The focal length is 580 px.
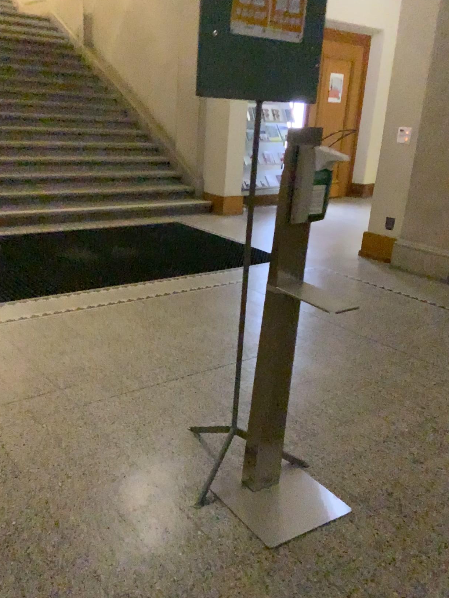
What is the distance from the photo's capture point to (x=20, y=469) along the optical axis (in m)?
2.25

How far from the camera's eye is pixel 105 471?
7.47 feet

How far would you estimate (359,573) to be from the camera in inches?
73.3

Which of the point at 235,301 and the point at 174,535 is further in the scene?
the point at 235,301

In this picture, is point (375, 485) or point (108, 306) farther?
point (108, 306)

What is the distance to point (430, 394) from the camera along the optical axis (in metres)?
3.10

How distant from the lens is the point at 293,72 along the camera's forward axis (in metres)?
1.99

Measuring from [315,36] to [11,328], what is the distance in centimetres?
252

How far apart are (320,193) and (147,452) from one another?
1.30 meters

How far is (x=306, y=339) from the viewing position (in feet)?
12.2

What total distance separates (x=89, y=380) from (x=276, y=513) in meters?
1.31

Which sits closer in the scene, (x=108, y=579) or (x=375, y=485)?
(x=108, y=579)

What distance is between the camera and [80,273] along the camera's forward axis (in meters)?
4.74

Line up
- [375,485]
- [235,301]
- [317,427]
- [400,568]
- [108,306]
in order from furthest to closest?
[235,301] → [108,306] → [317,427] → [375,485] → [400,568]

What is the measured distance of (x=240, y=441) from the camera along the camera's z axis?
2.57 m

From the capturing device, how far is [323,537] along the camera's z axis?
201 cm

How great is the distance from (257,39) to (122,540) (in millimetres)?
1710

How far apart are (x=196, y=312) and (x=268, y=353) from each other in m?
2.06

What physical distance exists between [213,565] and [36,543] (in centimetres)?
58

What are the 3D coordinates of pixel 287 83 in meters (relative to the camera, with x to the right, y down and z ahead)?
(0.21, -0.73, 1.99)

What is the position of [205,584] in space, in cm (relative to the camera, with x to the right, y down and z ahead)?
(-6, 87, 177)

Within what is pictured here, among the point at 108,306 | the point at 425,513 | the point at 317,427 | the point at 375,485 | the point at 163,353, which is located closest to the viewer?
the point at 425,513

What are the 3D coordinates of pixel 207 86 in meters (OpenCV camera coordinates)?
(-0.05, -0.68, 1.86)
